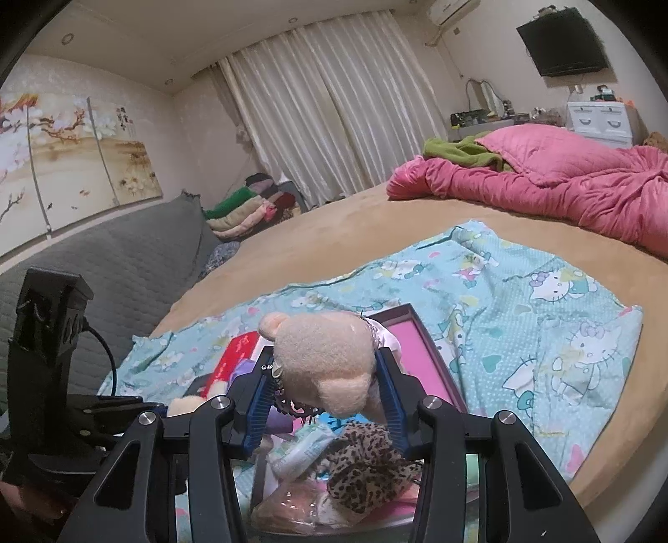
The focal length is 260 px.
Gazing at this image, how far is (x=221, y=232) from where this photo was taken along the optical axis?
1940 mm

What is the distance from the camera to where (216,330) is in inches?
26.44

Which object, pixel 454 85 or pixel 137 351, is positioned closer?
pixel 137 351

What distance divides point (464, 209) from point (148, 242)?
1498 mm

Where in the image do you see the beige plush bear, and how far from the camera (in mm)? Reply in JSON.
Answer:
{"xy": [326, 359], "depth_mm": 91}

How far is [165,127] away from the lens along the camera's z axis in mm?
1903

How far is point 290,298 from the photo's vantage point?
668mm

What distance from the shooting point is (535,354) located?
0.227 meters

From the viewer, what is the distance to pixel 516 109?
161.6cm

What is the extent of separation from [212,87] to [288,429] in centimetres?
347.7

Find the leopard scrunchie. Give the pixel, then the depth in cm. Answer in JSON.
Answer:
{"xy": [368, 468], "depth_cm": 18.5}

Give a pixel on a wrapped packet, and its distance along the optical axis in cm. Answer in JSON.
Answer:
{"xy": [301, 451], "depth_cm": 21.8}

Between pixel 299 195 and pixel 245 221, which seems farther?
pixel 299 195

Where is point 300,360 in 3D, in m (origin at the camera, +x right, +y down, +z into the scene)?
(-0.011, 0.028, 0.093)

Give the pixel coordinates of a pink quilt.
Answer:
(564, 184)

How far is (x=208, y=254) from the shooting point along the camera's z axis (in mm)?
1673

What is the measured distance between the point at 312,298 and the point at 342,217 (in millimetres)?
738

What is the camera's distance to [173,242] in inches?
53.66

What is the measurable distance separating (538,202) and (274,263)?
0.921m

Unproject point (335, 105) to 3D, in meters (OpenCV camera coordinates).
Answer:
(0.062, -2.016, 2.370)

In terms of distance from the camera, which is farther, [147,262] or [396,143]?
[396,143]
